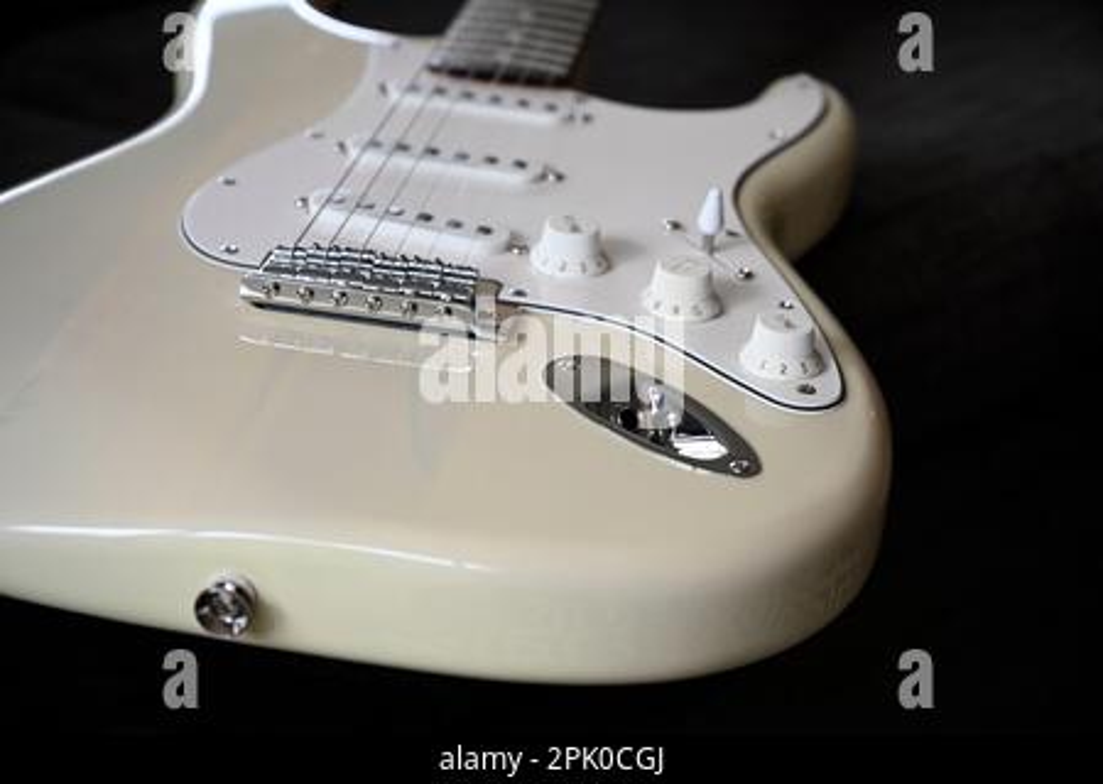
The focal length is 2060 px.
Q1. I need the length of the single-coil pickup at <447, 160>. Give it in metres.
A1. 0.078 metres

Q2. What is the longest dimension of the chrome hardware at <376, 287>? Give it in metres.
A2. 0.078 metres

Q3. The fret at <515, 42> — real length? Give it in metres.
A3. 0.051 metres

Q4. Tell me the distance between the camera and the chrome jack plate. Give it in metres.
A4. 0.608 metres

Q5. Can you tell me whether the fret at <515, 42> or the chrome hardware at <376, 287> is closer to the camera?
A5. The chrome hardware

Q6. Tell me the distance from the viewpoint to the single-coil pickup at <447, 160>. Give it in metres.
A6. 0.723 metres

